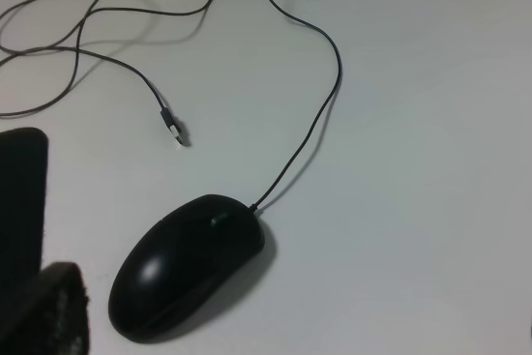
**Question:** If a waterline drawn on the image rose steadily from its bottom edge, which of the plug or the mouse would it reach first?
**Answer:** the mouse

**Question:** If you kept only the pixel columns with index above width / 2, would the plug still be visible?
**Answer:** no

